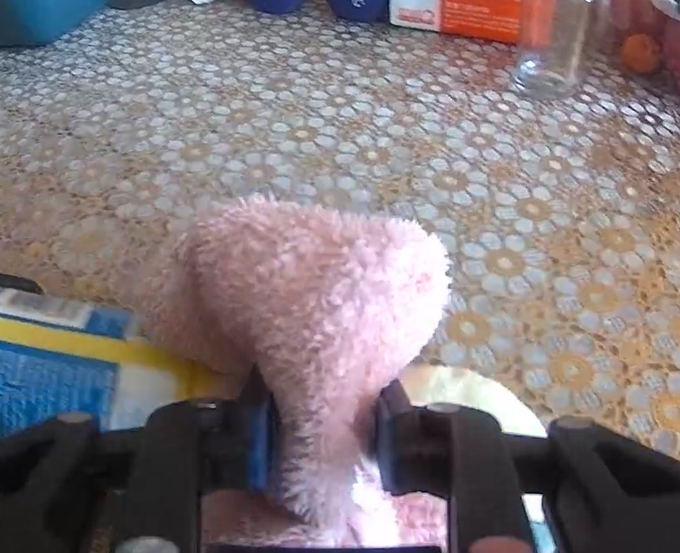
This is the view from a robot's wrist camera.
the table @ (420,141) depth estimate: 36.2 centimeters
depth difference (the spot at pixel (14,144) farther than the pink cloth @ (316,304)): 27.3 centimeters
Euclidean distance the spot at pixel (101,214) to the spot at pixel (340,154): 14.5 centimeters
